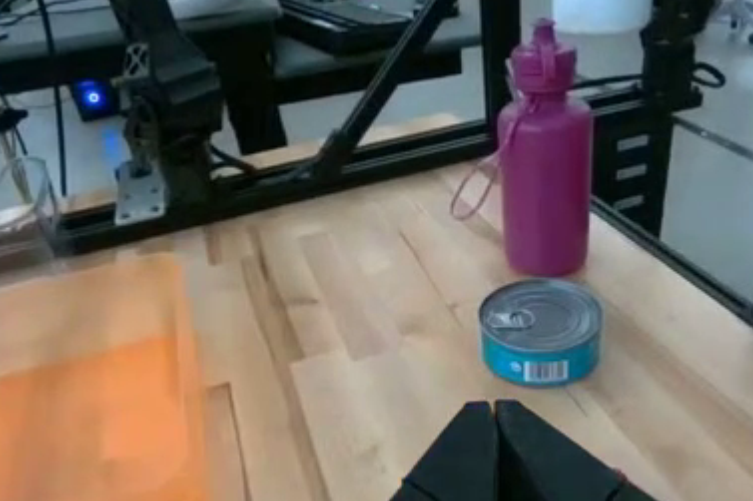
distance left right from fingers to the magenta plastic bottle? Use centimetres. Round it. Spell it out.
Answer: Right seven centimetres
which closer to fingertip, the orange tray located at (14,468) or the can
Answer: The can
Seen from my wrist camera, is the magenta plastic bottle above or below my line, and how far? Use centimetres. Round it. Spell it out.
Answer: Up three centimetres
